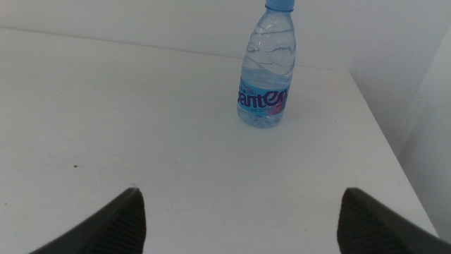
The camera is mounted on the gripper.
### In which lateral direction, left or right, does the bottle sit relative to the gripper?
right

### What forward distance along the tool axis separates the fingertips from the bottle (m)? Just the number.
0.289

